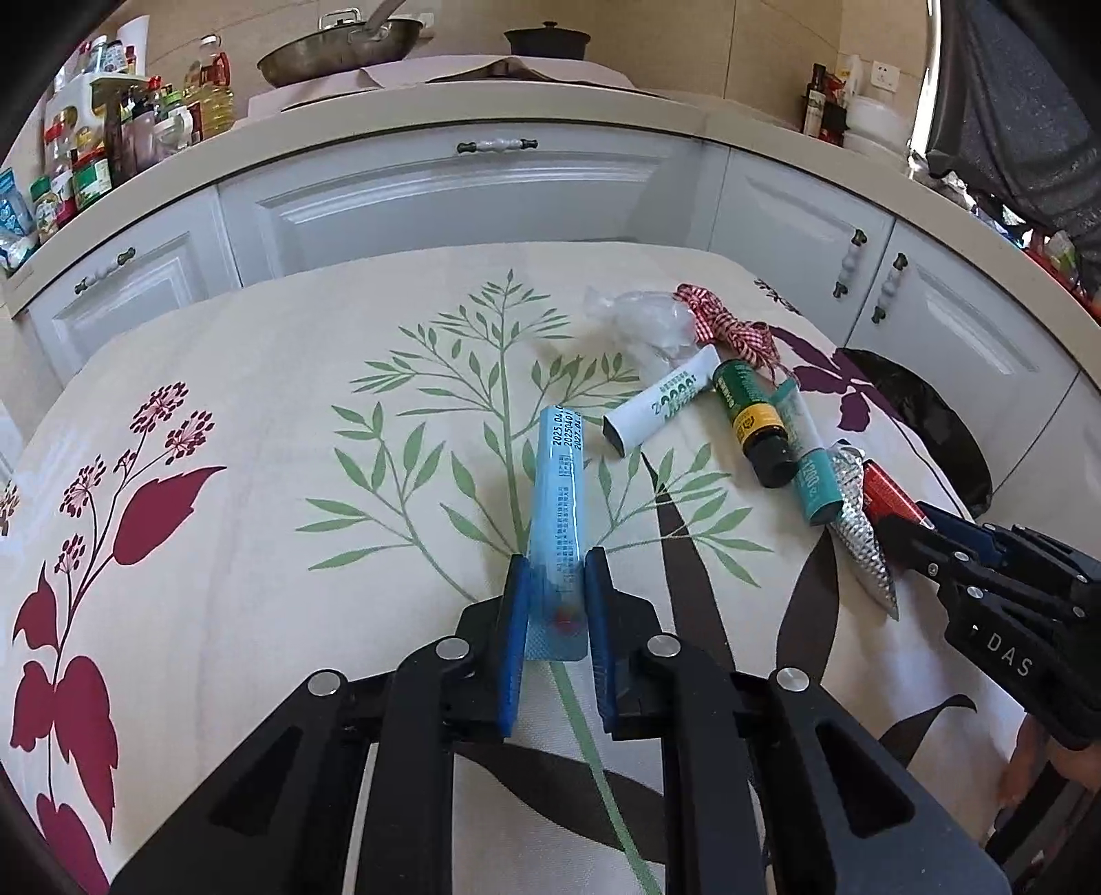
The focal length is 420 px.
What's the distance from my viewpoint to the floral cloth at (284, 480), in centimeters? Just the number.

15.9

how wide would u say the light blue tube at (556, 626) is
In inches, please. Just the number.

0.6

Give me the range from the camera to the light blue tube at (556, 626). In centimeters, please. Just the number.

11.4

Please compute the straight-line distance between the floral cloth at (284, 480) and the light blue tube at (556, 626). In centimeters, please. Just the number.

13.4

